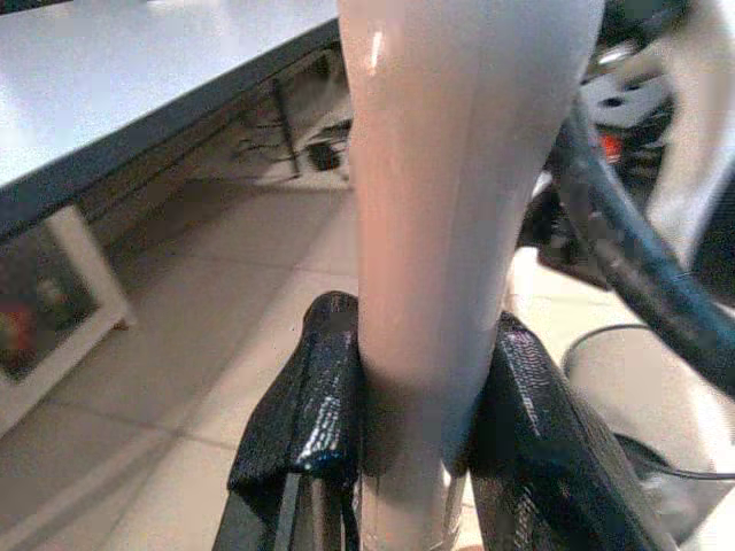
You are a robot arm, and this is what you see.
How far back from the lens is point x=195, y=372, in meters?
0.909m.
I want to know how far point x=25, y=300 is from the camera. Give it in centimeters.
85.6cm.
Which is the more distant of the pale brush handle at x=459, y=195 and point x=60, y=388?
Point x=60, y=388.
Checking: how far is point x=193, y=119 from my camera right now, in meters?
0.285m.
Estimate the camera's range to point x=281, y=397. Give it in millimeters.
61mm.
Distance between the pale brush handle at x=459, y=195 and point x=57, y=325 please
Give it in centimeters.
106.9cm.
